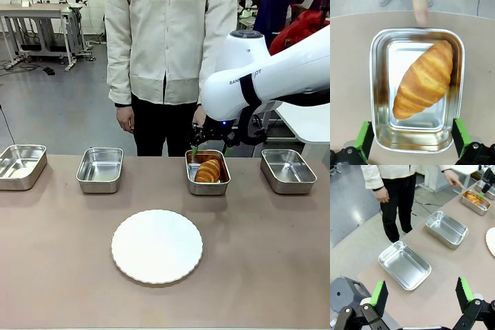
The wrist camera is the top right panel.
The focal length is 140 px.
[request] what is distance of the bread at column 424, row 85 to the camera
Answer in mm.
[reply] It's about 199 millimeters away.
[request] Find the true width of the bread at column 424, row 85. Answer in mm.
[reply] About 65 millimeters.
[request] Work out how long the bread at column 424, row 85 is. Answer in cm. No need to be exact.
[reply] Somewhere around 13 centimeters.
